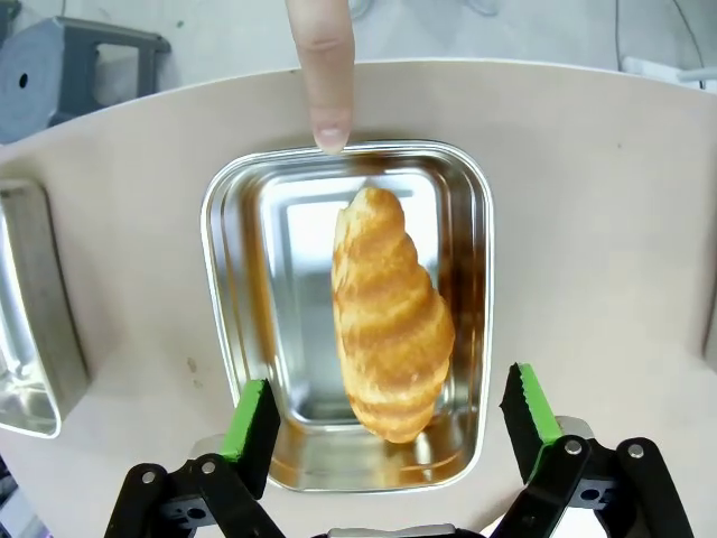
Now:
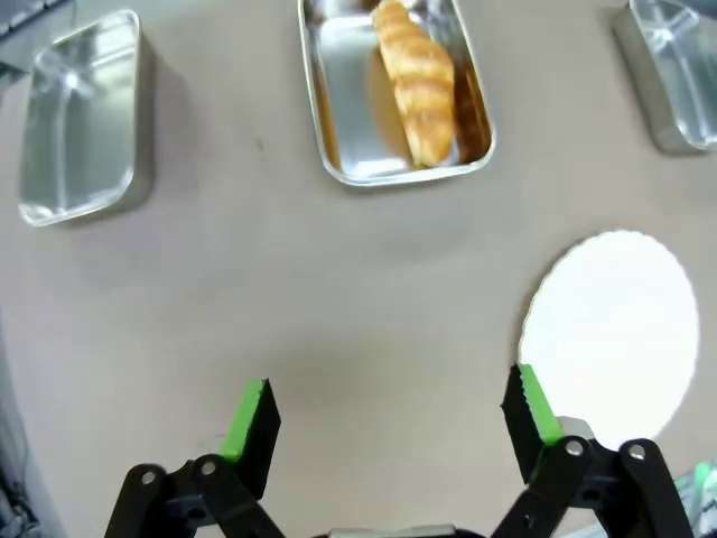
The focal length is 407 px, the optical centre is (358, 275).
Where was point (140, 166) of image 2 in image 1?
[66, 393]
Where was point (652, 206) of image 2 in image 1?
[662, 425]
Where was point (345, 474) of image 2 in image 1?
out of view
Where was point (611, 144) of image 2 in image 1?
[647, 365]
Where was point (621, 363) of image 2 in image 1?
out of view
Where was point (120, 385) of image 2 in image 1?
[104, 512]
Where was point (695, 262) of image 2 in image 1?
[683, 464]
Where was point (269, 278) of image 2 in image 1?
hidden
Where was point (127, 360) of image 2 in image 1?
[106, 500]
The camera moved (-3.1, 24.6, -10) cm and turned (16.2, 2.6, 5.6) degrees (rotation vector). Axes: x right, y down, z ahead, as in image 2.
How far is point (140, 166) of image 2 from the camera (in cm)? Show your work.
Same point in image 1: (66, 393)
Lens distortion: too large to triangulate
Depth: about 28.0 cm
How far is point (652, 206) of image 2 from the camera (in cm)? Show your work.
Same point in image 1: (662, 425)
Lens distortion: too large to triangulate
Depth: about 33.5 cm
